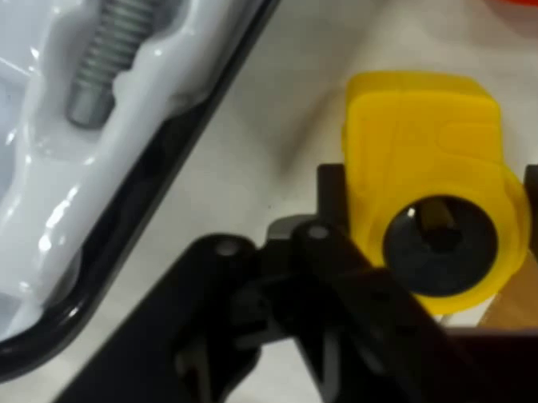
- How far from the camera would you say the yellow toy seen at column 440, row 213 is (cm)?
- 14.8cm.
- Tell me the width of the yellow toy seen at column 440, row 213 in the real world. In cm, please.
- 4.5cm.
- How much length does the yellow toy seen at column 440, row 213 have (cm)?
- 6.4cm.
